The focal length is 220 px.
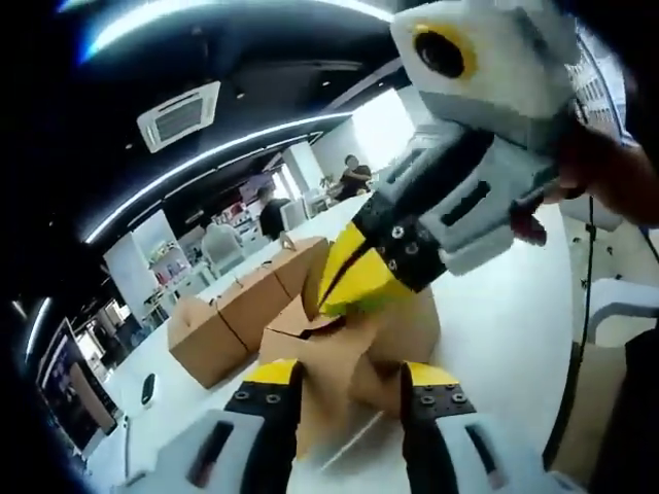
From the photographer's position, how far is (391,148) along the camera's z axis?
4185 mm

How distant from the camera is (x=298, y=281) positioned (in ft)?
1.029

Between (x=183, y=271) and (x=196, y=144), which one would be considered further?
(x=183, y=271)

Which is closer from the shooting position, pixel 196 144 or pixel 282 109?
pixel 196 144

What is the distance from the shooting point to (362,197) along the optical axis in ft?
3.742

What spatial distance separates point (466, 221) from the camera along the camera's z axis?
0.071 m

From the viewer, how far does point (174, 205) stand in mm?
4092

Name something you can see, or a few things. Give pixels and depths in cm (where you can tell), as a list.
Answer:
- white table (505,319): 15.6 cm
- curved carry handle (314,293)

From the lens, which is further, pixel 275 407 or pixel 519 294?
pixel 519 294

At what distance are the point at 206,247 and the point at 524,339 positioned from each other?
2853mm

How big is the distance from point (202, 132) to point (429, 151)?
372.2 centimetres

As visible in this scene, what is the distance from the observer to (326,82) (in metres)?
2.788

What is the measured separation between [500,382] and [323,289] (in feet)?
0.477

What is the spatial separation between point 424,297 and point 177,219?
6.095 meters

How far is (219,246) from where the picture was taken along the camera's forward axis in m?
2.360

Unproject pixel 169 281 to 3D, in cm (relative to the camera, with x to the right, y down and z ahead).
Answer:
(-298.9, 28.3, 276.6)

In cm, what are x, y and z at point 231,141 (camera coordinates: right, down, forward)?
(-214.7, -230.6, 315.9)

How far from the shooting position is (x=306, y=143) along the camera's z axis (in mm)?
5137
